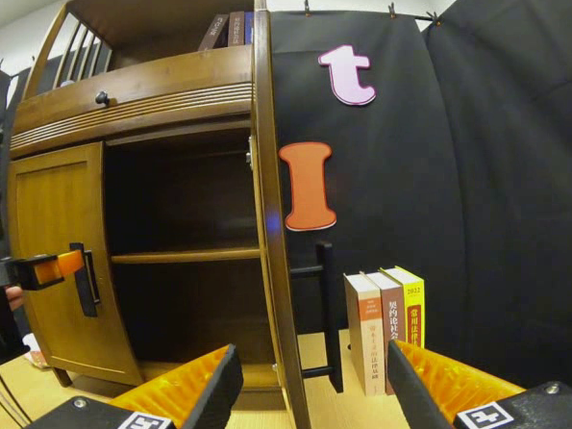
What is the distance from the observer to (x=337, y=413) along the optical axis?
1.667ft

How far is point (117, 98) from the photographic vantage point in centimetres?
49.2

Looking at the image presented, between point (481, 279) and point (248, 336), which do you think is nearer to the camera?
point (248, 336)

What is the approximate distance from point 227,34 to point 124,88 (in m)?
0.41

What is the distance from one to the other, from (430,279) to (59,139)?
1.22 meters

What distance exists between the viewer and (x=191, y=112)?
48.4 centimetres

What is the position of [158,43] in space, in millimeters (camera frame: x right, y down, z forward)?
(-488, -704, 903)

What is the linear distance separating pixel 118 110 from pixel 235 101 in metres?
0.23

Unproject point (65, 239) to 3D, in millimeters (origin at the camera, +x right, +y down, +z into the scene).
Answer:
(-430, 58, 487)

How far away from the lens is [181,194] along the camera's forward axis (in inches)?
32.41

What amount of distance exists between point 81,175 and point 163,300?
530 millimetres

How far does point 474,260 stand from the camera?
991mm

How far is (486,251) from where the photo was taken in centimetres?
92.7

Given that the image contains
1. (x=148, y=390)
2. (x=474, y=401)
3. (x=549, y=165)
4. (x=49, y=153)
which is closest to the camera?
(x=474, y=401)

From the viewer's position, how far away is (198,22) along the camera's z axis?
833 millimetres

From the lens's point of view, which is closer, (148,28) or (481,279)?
(148,28)

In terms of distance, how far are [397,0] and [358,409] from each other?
1956mm

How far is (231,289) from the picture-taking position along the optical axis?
2.797 feet

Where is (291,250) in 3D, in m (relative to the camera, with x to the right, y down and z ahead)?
(0.019, 0.142, 1.056)

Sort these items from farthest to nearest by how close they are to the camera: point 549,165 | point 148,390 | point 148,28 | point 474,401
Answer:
point 148,28, point 549,165, point 148,390, point 474,401

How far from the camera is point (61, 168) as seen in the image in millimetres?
488

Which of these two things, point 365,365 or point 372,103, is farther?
point 372,103

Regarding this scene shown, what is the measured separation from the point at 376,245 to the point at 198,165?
669 millimetres
